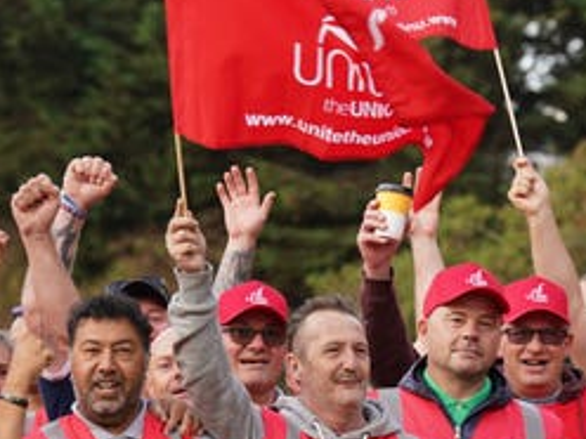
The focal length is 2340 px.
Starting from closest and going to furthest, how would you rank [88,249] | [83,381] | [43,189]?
1. [83,381]
2. [43,189]
3. [88,249]

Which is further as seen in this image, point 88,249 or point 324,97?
point 88,249

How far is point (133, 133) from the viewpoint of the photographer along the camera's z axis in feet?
124

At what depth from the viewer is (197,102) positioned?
9.65 meters

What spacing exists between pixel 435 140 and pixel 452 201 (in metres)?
24.3

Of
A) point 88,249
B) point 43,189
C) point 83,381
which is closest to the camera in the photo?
point 83,381

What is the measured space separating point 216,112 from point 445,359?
1.48 metres

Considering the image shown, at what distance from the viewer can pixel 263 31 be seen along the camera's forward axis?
973cm

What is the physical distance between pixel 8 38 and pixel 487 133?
7968mm

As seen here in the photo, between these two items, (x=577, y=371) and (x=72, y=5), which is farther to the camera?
(x=72, y=5)

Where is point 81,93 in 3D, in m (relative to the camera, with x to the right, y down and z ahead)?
(-3.48, -2.08, 38.73)

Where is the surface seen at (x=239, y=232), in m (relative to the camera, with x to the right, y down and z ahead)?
(-0.22, 0.05, 9.70)

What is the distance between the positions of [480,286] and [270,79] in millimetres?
1381

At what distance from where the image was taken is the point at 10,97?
38717mm

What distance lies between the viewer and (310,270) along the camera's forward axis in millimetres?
35839

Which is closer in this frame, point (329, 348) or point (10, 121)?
point (329, 348)

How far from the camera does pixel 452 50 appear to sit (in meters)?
35.8

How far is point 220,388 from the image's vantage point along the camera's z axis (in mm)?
8163

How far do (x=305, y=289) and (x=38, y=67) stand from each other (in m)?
6.37

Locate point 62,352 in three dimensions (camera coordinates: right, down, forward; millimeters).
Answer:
(-930, 539, 9468)

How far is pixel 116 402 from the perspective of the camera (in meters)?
8.15

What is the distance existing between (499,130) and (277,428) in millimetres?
29000

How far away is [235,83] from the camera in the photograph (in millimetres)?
9718
